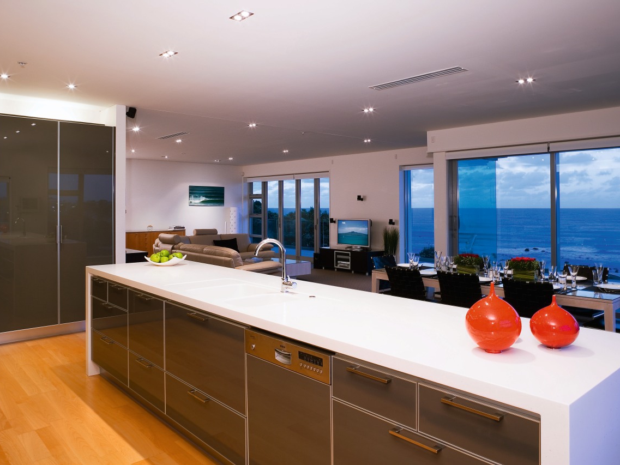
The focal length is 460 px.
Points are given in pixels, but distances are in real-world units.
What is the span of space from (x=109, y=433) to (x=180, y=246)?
530 cm

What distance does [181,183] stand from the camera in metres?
12.6

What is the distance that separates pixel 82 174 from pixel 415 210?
664cm

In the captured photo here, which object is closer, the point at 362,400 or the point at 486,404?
the point at 486,404

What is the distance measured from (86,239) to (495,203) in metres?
5.72

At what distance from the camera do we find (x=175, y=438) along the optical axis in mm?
2904

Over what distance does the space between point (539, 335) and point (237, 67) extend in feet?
11.1

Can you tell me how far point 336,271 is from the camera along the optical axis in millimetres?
10578

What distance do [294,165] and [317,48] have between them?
28.4 feet

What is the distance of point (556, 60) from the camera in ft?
12.8

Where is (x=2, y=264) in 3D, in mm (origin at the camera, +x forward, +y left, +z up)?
(4860, 3183, -327)

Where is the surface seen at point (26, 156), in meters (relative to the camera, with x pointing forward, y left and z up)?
(4.98, 3.01, 0.81)

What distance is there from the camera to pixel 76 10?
294cm

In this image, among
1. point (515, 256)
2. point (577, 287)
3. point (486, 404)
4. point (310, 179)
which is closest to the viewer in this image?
point (486, 404)

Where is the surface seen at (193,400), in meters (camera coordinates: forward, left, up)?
(2.64, 0.66, -0.95)

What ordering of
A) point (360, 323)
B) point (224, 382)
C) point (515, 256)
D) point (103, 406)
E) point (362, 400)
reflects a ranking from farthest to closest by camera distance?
1. point (515, 256)
2. point (103, 406)
3. point (224, 382)
4. point (360, 323)
5. point (362, 400)

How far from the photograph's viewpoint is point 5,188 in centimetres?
486

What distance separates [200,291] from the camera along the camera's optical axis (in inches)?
111

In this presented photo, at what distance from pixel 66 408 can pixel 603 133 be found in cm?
647

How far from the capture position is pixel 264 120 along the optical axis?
6503 millimetres

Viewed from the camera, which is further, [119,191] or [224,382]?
[119,191]

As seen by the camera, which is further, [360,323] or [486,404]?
[360,323]

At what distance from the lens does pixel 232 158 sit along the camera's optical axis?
11.6 metres
